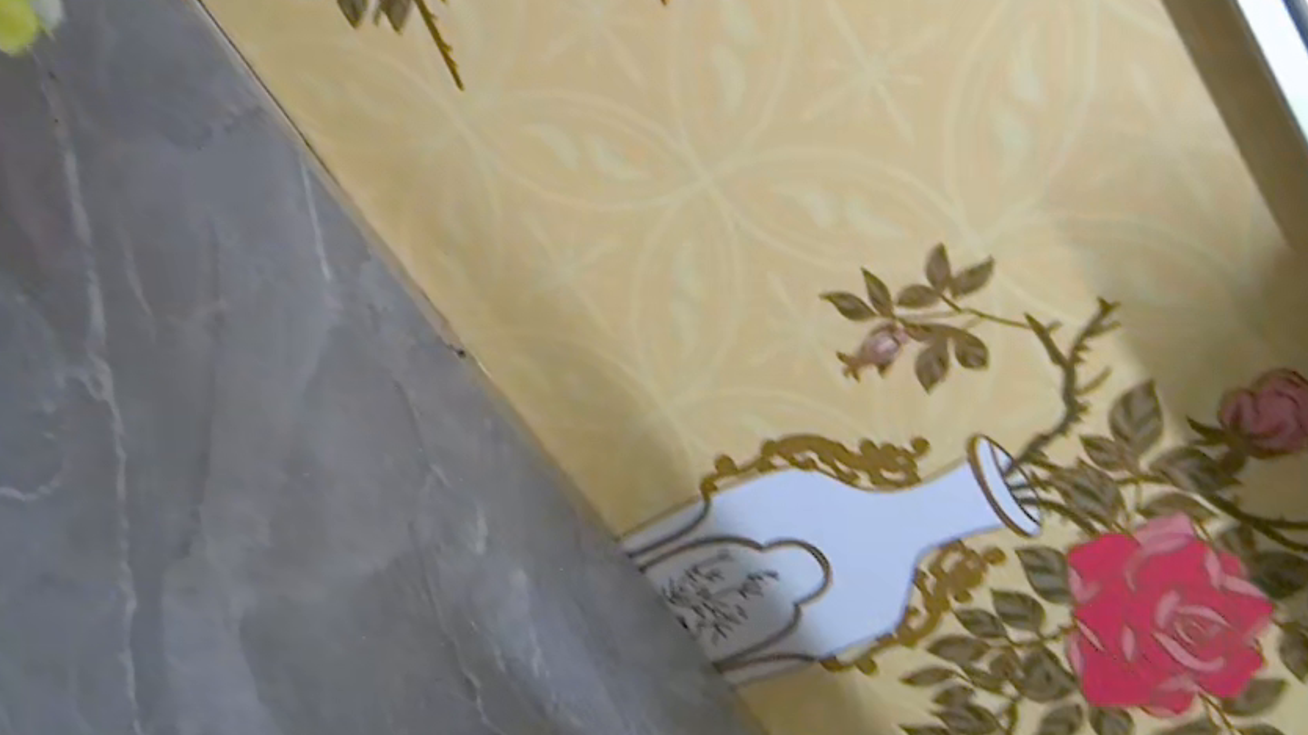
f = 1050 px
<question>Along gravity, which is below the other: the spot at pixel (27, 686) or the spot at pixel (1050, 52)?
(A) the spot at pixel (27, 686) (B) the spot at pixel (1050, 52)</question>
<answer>A</answer>
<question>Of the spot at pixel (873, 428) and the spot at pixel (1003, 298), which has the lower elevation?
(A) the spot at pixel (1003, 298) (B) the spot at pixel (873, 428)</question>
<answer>B</answer>
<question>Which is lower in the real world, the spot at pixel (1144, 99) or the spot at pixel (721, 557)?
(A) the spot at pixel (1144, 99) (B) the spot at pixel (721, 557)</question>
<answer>B</answer>
